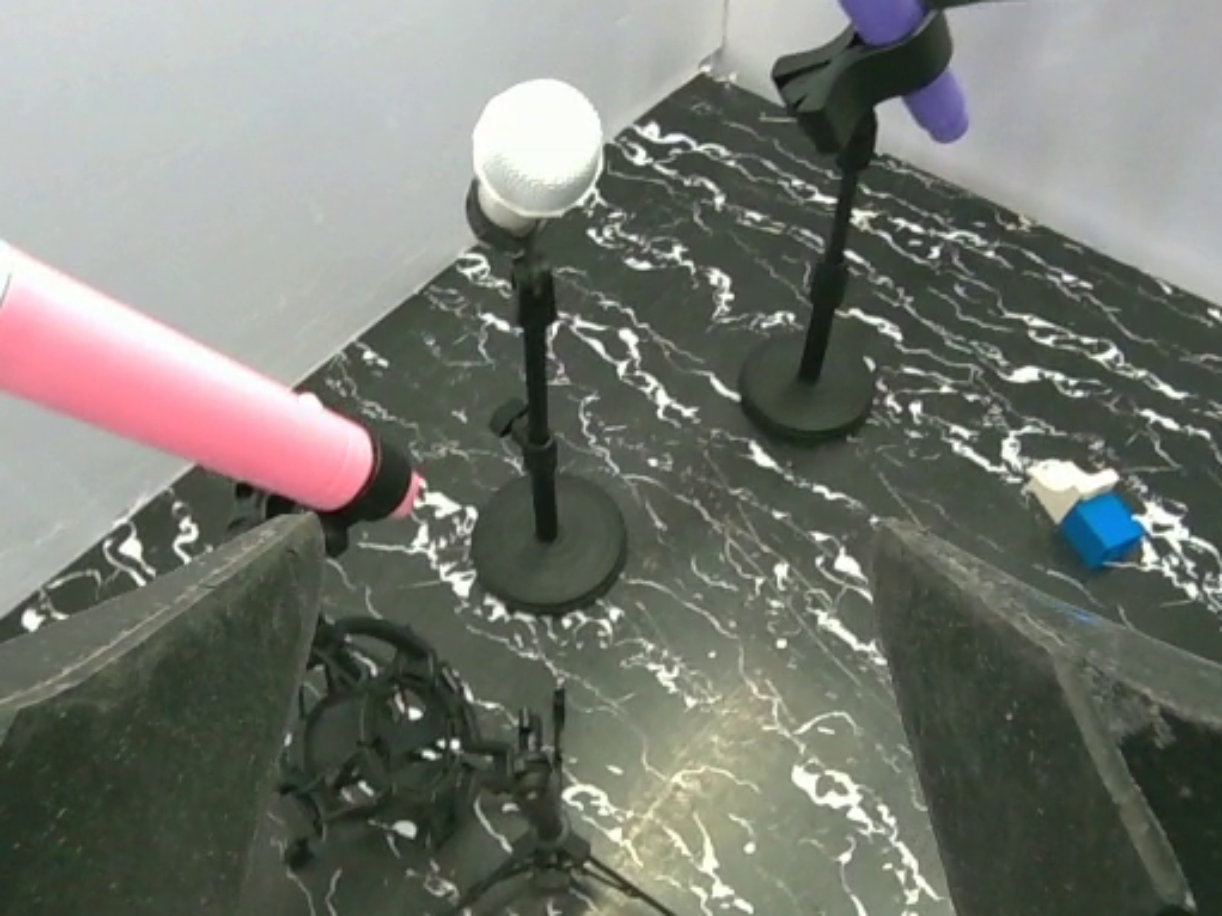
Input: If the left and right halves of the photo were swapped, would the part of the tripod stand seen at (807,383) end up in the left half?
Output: yes
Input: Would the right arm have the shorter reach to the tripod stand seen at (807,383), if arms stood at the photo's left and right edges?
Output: yes
